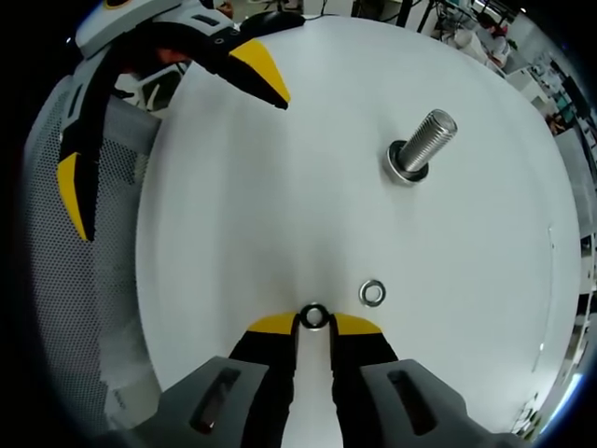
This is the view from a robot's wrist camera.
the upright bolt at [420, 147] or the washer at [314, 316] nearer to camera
The upright bolt
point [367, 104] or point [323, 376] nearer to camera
Point [323, 376]
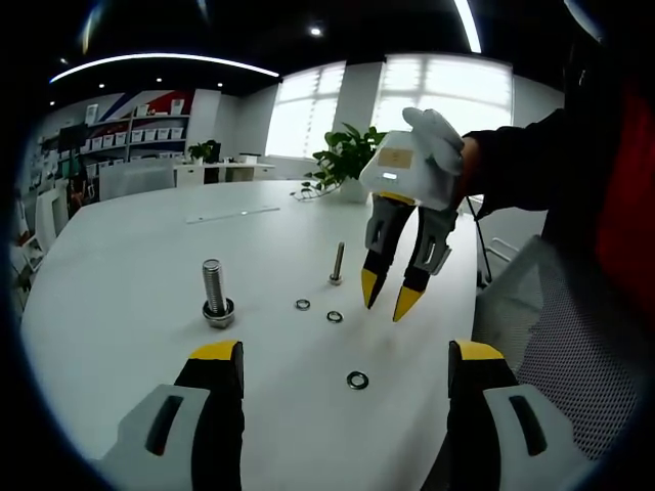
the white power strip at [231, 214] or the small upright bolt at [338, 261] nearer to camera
The small upright bolt
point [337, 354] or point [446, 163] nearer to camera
Point [446, 163]
